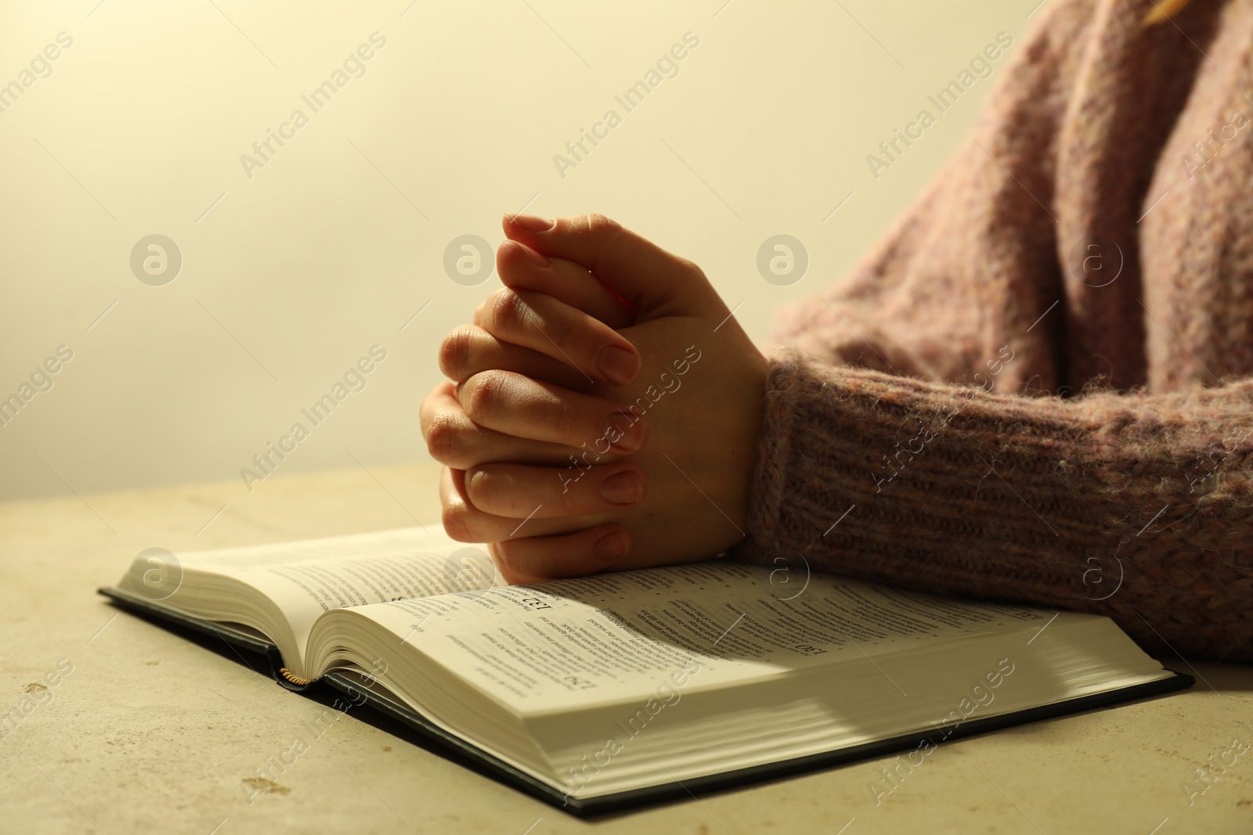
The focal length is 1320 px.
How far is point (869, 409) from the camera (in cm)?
42.8
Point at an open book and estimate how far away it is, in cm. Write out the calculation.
Location: (643, 656)
Edges: (110, 588), (1184, 686)
Span in the image = √((1184 - 110)² + (686 - 588)²) = 1078 px
Real span ≈ 29.7 cm
Depth = focal length · real span / span in the image = 1320 · 29.7 / 1078 = 36.4 cm
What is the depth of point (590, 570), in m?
0.43
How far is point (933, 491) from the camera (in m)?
0.43
